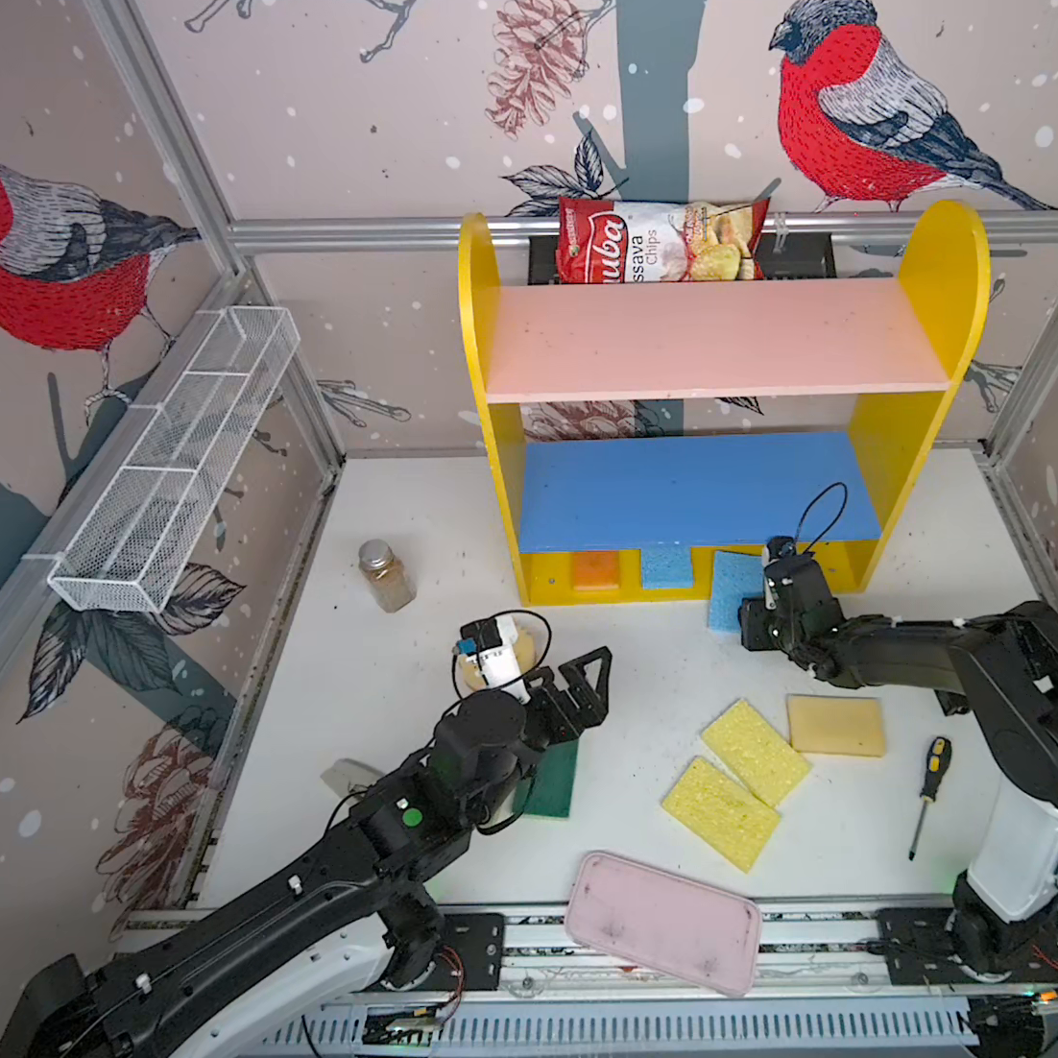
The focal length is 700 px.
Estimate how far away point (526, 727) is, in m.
0.663
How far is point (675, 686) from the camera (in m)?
0.952
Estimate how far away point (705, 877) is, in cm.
80.0
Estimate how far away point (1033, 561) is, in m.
1.116
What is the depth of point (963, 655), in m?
0.528
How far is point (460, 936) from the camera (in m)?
0.757
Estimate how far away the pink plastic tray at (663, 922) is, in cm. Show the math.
Actual size ≈ 20.9 cm
Endpoints: (567, 892), (759, 951)
Size in the image = √((759 − 567)² + (951 − 892)²) = 201 px
Distance from the camera = focal length × actual size / size in the image = 700 × 20.9 / 201 = 72.8 cm
